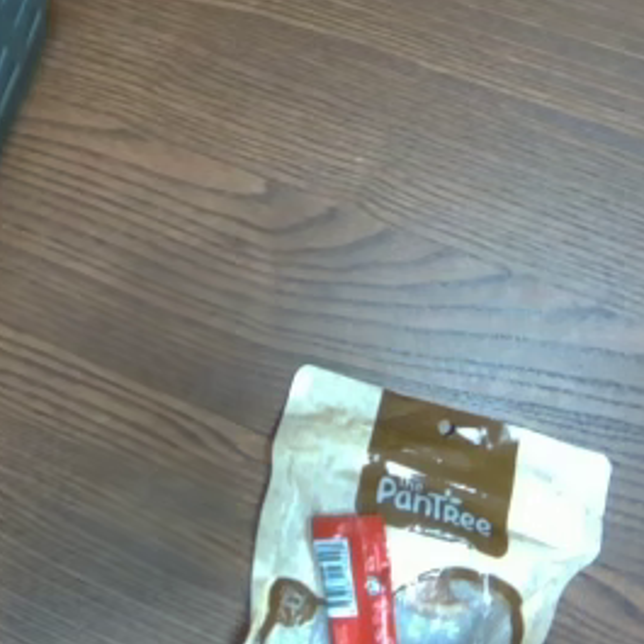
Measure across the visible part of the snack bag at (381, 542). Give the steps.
True span ≈ 14.7 cm
Opposite edges: (260, 520), (570, 577)
Span in pixels = √((570 − 260)² + (577 − 520)²) = 315 px
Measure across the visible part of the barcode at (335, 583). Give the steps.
True span ≈ 3.2 cm
Opposite edges: (330, 541), (340, 616)
Span in pixels = √((340 − 330)² + (616 − 541)²) = 76 px
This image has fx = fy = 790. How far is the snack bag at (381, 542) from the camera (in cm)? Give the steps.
Distance = focal length × true span ÷ span in pixels = 790 × 14.7 ÷ 315 = 36.9 cm
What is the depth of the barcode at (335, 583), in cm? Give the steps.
Distance = focal length × true span ÷ span in pixels = 790 × 3.2 ÷ 76 = 33.3 cm
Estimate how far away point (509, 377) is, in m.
0.392
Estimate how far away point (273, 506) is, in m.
0.384
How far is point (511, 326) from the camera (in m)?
0.397
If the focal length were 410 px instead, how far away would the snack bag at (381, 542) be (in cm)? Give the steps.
Distance = focal length × true span ÷ span in pixels = 410 × 14.7 ÷ 315 = 19.1 cm
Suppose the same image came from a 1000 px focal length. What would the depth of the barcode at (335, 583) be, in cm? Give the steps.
Distance = focal length × true span ÷ span in pixels = 1000 × 3.2 ÷ 76 = 42.1 cm
